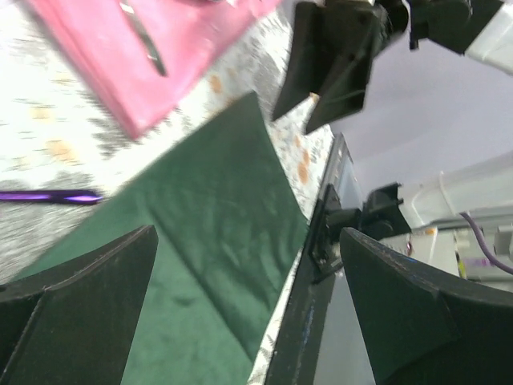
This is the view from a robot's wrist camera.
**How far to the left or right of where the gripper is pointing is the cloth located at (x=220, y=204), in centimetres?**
3.2 centimetres left

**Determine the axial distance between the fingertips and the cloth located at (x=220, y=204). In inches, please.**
about 5.1 inches

